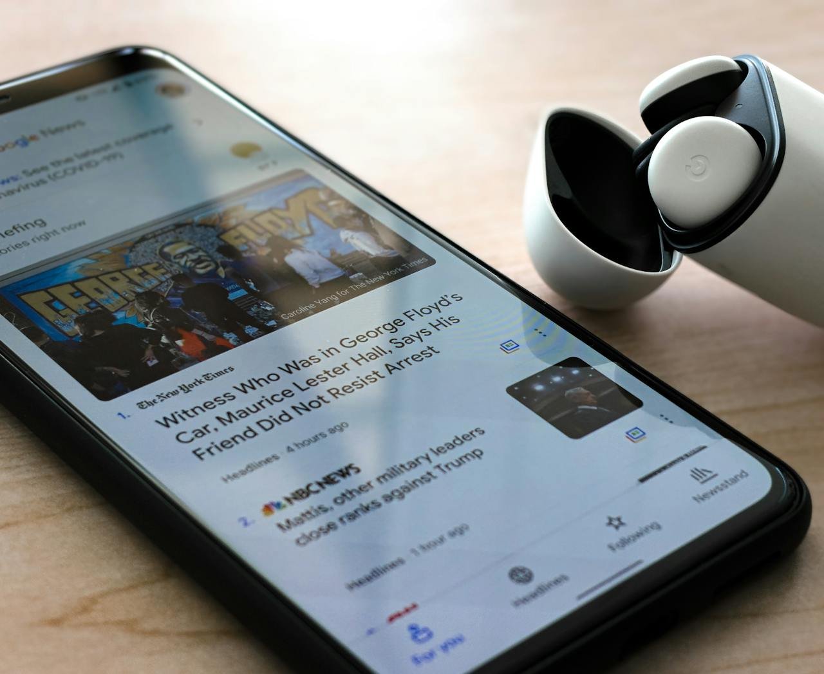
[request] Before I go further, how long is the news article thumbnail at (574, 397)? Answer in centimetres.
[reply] It's 2.1 cm long.
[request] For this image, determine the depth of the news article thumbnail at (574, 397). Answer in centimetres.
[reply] 25.7 cm from the camera.
